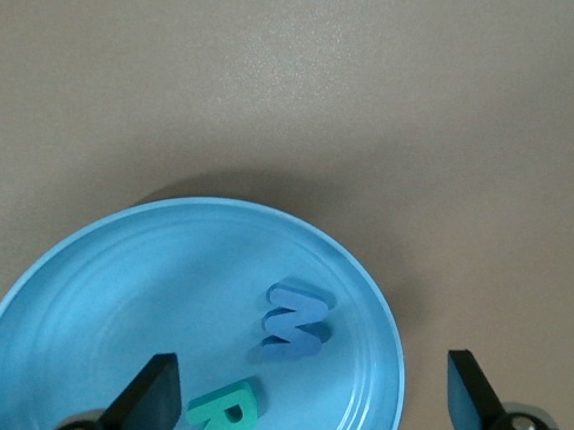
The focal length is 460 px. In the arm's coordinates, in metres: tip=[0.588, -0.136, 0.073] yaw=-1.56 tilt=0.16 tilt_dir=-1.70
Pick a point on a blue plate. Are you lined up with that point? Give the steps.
Blue plate: pixel (172, 275)
Where the gripper would land: (300, 290)
Offset right in the image ≈ -0.062 m
Offset up in the image ≈ 0.011 m
Image right, in the arm's axes = (cos(yaw), sin(yaw)) = (cos(-1.56), sin(-1.56)) = (0.011, -1.000)
Image up, in the arm's axes = (-sin(yaw), cos(yaw)) = (1.000, 0.011)
Move = offset right * image right + offset up * image up = -0.062 * (0.011, -1.000) + 0.011 * (1.000, 0.011) = (0.010, 0.062) m
Target = tip + move = (0.588, -0.136) + (0.010, 0.062) = (0.598, -0.074) m
Distance to move = sqrt(0.010^2 + 0.062^2) = 0.063 m
Lined up (within 0.02 m)? 0.063 >= 0.02, so no
